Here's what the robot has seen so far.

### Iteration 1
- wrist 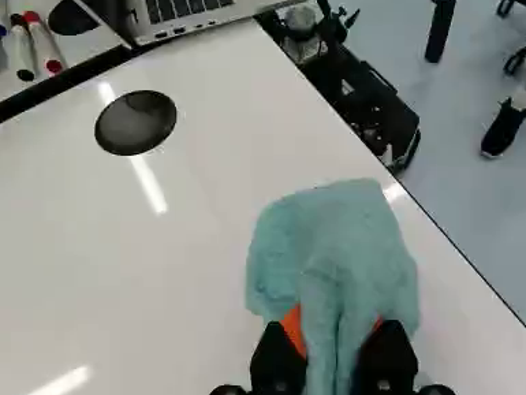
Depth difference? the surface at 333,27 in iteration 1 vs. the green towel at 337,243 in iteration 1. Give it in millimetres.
908
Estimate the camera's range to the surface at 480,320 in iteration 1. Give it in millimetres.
227

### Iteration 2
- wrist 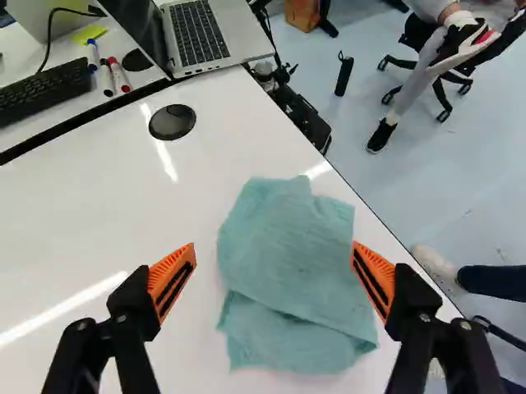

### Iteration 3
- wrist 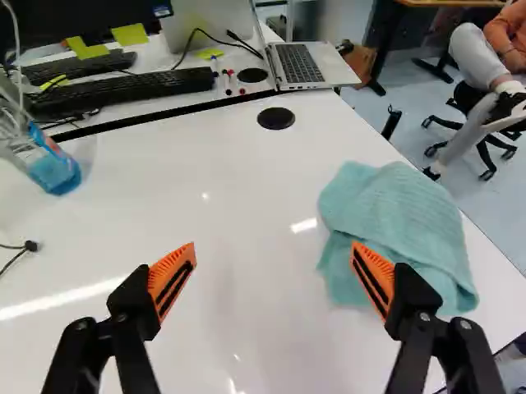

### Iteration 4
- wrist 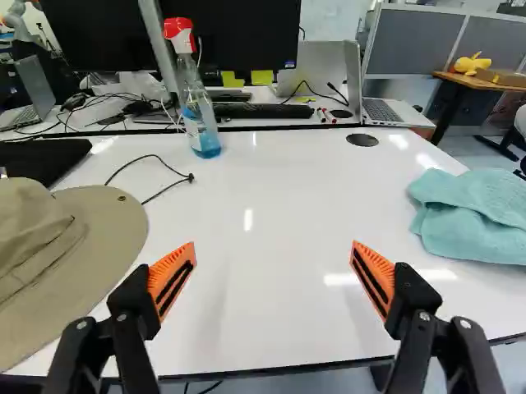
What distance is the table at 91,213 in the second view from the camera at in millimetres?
303
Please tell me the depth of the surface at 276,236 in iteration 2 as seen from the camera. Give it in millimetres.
225
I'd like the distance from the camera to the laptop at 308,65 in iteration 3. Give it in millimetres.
580
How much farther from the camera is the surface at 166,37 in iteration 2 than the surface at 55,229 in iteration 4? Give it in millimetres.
242
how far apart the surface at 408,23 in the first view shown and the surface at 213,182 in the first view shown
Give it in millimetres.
1669
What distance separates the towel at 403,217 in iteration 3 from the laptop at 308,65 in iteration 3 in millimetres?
546
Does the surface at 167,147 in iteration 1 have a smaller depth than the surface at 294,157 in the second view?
No
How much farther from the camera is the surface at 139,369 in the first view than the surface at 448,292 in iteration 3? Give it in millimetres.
62
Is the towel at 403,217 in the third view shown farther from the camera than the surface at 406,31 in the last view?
No
